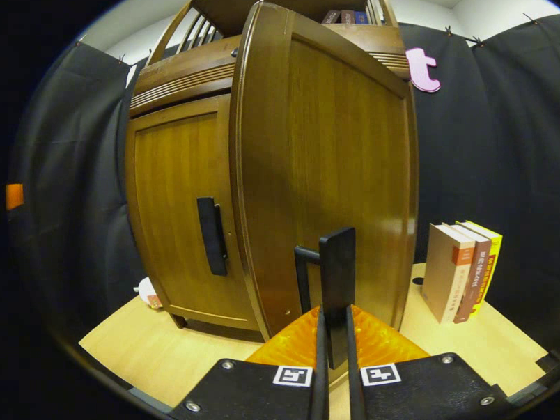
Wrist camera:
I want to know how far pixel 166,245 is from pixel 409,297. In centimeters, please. 74.4 centimeters.
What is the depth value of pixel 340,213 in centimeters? 20.6 centimeters.
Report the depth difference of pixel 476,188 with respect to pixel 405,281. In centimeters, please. 40.3 centimeters.
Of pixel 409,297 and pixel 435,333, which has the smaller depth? Pixel 435,333.
